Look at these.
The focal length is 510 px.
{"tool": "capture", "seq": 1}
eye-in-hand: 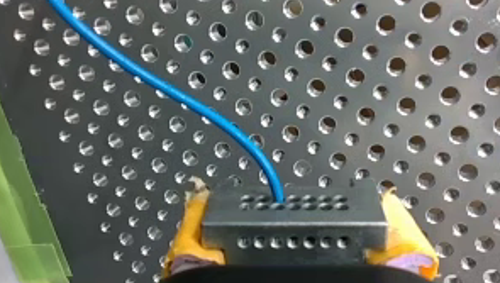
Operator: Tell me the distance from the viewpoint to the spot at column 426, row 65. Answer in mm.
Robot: roughly 235 millimeters
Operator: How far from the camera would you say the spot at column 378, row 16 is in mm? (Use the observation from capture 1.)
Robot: roughly 233 millimeters
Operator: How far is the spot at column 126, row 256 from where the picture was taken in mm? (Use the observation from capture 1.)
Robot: roughly 322 millimeters
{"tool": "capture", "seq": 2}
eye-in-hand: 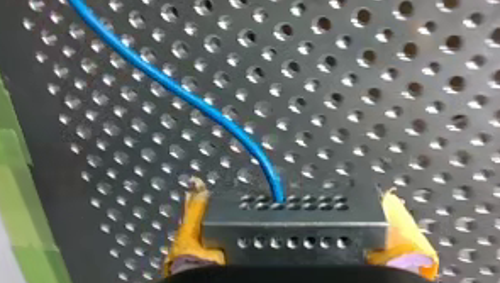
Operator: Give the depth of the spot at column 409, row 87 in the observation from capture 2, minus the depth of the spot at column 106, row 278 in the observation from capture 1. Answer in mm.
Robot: -77 millimeters
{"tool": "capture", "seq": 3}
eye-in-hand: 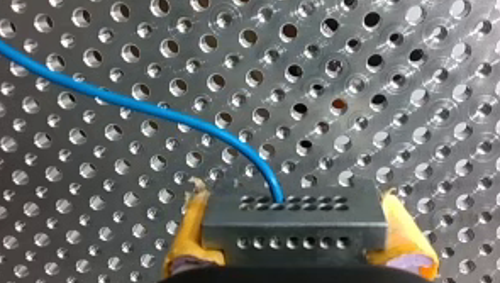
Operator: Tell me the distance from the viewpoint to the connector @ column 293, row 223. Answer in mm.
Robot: roughly 112 millimeters
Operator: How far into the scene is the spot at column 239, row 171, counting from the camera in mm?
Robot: roughly 278 millimeters
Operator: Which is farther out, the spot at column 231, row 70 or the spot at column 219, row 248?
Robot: the spot at column 231, row 70
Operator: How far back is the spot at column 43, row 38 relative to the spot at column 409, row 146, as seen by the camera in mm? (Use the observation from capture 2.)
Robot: roughly 45 millimeters
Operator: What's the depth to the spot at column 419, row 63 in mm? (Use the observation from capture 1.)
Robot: roughly 235 millimeters
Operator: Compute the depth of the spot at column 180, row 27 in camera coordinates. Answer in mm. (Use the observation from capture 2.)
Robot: roughly 279 millimeters
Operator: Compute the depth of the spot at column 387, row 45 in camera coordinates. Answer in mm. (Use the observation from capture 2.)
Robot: roughly 248 millimeters
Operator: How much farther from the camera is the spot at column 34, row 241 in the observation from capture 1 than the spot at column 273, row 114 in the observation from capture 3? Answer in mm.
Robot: 76 millimeters
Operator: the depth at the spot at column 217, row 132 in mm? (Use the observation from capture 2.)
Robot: roughly 301 millimeters
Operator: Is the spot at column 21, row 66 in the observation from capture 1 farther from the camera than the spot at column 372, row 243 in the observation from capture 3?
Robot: yes
